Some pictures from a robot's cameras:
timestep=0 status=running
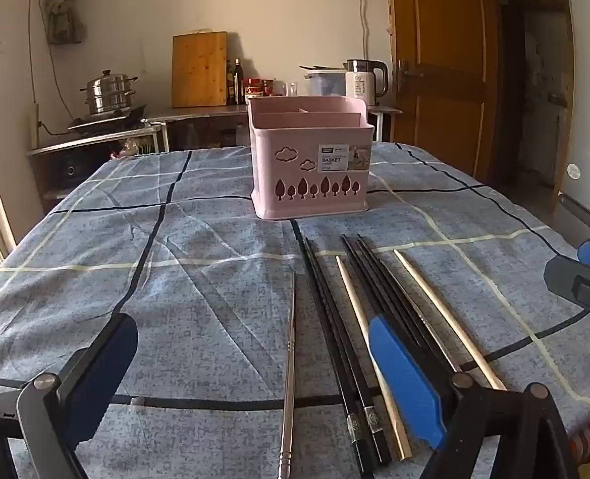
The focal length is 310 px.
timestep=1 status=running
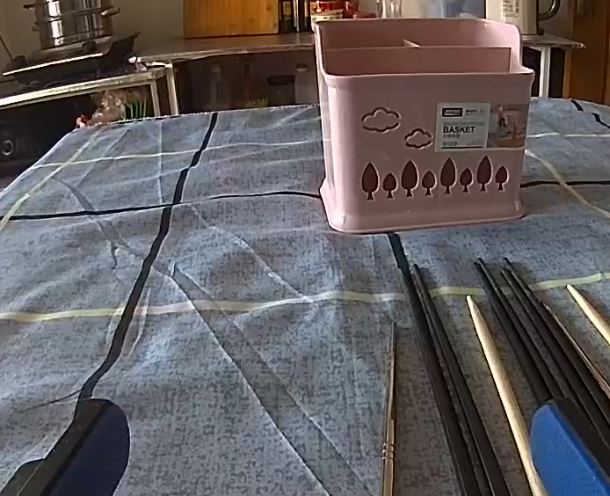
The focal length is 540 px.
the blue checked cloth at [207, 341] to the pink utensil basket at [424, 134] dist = 19.7 cm
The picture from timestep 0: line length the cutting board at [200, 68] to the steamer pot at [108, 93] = 52.4 cm
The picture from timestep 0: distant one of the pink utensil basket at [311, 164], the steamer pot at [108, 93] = The steamer pot
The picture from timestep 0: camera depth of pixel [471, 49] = 133.0 cm
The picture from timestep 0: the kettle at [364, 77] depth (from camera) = 125.9 cm
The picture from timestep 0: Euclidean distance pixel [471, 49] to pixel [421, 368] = 195.6 cm
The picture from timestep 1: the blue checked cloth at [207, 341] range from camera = 27.1 cm
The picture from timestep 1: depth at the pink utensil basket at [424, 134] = 35.2 cm
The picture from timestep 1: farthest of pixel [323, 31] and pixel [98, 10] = Pixel [98, 10]
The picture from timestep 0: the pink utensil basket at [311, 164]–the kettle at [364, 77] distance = 115.2 cm
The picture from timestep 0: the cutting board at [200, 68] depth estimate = 144.9 cm
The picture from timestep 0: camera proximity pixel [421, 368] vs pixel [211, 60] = Pixel [421, 368]
